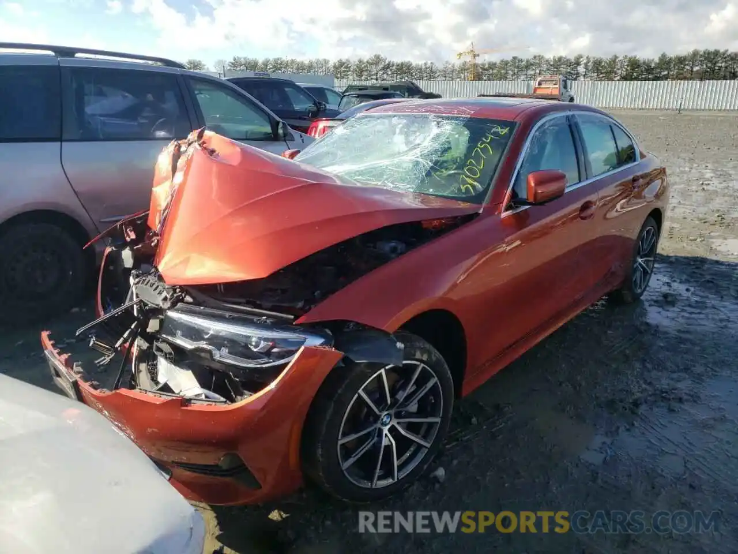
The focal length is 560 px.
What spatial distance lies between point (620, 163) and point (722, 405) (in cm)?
201

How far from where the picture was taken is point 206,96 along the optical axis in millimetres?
5574

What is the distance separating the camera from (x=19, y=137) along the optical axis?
4.22 meters

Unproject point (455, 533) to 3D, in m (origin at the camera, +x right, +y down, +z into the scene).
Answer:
(0.38, 1.13, 2.48)

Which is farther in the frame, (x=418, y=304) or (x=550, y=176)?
(x=550, y=176)

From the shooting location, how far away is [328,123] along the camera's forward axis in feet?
29.5

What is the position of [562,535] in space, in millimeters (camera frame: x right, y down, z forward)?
(853, 1137, 2484)

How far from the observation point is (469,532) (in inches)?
97.9

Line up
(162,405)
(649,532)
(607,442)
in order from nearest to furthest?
(162,405) < (649,532) < (607,442)

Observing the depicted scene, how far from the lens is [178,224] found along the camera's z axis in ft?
9.02

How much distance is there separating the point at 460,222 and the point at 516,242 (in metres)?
0.38

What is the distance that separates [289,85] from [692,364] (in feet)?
36.1

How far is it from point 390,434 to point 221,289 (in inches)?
40.3

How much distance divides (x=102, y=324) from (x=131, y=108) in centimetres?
278

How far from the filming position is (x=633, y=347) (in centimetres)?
422

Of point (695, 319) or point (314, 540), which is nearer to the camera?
point (314, 540)

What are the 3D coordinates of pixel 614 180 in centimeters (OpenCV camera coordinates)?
(186, -73, 427)

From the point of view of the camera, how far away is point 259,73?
56.4ft

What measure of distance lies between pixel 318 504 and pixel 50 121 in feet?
12.0

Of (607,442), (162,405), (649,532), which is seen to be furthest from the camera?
(607,442)

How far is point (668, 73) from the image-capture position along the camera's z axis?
1945 inches

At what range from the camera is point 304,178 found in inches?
112

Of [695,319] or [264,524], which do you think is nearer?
[264,524]
